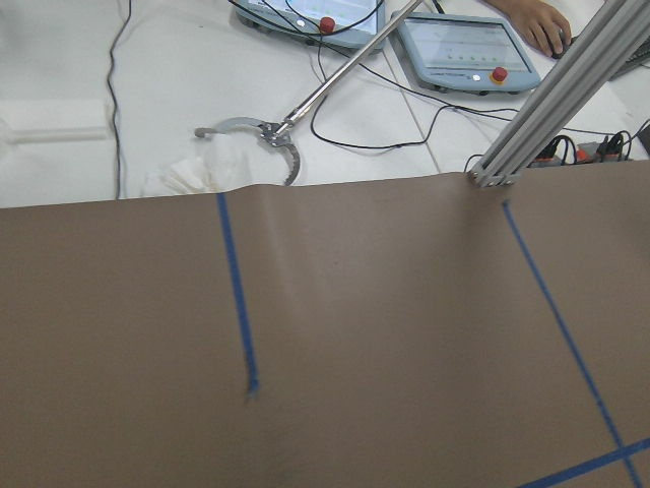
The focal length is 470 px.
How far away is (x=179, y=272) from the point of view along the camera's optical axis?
0.492 meters

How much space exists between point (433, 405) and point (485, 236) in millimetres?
238

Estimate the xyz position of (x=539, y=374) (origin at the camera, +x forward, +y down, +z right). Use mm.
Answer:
(583, 158, 265)

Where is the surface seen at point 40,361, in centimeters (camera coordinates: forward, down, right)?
(41.0, 10.0, -24.9)

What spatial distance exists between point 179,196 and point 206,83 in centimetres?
30.4

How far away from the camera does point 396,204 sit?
2.157 ft

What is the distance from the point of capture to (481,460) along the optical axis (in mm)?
537

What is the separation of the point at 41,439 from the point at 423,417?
377 mm

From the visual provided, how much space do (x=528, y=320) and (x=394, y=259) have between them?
0.187 metres

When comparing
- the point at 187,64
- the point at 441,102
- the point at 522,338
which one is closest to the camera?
the point at 522,338

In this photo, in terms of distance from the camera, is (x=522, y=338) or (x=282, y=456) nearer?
(x=282, y=456)

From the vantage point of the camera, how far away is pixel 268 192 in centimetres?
57.7

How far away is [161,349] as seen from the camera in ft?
1.487

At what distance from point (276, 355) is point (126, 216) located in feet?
0.706

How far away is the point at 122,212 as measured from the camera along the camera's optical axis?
49.6 centimetres

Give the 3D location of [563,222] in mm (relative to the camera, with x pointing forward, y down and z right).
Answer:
(673, -35, 339)

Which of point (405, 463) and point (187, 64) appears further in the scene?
point (187, 64)

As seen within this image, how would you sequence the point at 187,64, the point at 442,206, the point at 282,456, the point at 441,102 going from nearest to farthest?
the point at 282,456 → the point at 442,206 → the point at 187,64 → the point at 441,102

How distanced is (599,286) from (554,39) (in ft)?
2.076

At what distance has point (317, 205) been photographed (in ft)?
1.969

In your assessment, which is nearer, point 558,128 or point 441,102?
point 558,128

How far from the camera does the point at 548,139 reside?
0.568 metres

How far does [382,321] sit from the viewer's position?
0.568 meters
